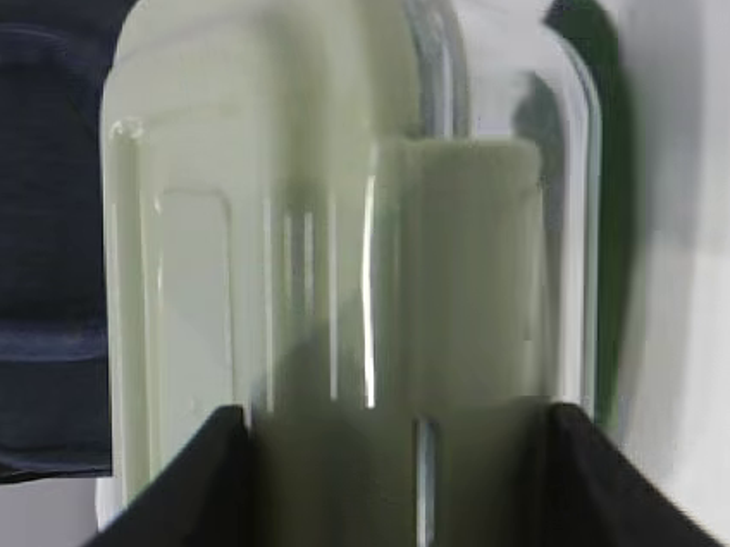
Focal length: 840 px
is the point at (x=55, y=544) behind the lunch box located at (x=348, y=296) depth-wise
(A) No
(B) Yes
(B) Yes
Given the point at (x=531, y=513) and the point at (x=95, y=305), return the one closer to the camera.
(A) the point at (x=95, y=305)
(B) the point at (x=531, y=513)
(B) the point at (x=531, y=513)
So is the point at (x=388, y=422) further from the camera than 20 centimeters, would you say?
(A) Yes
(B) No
(B) No
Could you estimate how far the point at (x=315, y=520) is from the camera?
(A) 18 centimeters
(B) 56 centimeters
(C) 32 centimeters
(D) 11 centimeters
(D) 11 centimeters
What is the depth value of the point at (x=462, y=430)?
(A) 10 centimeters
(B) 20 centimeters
(A) 10 centimeters
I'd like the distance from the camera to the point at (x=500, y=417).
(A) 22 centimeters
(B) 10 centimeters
(B) 10 centimeters
